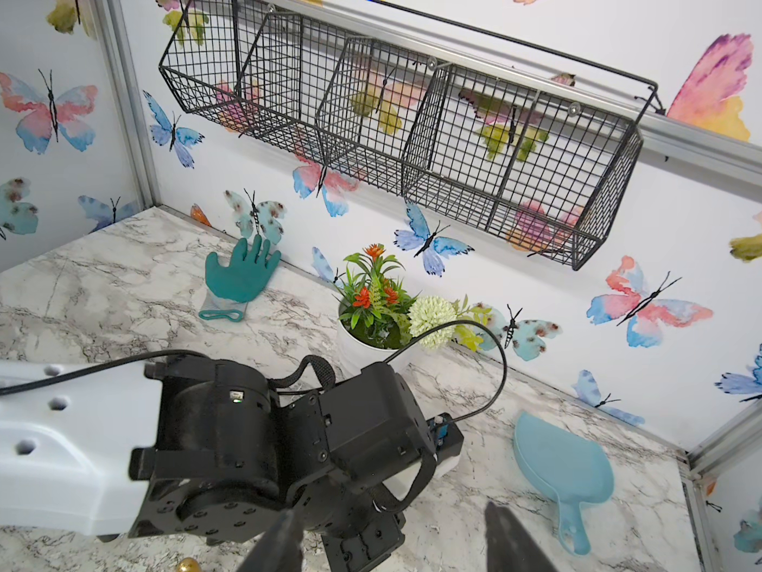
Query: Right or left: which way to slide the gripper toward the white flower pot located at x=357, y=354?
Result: Left
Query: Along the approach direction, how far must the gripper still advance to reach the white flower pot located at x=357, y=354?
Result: 35.9 cm
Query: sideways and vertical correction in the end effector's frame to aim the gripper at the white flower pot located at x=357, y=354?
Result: 3.8 cm left, 16.6 cm down
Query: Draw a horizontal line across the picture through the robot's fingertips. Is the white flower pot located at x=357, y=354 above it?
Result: Yes
